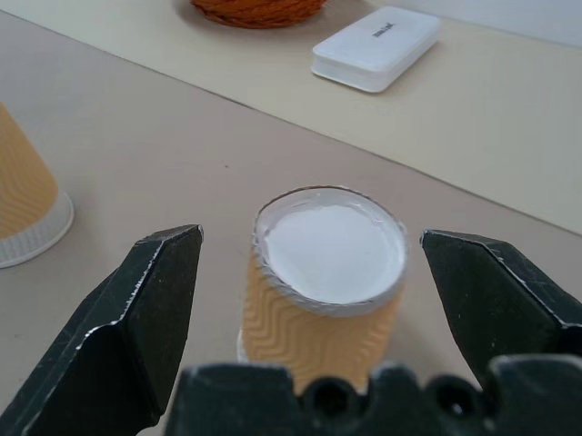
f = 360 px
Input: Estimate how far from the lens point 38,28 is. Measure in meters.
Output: 0.45m
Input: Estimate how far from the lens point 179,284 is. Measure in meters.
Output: 0.08m
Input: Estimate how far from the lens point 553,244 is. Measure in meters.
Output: 0.23m
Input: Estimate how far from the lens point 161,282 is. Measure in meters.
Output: 0.07m
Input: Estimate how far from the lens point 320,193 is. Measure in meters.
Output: 0.13m
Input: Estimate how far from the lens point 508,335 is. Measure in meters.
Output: 0.07m
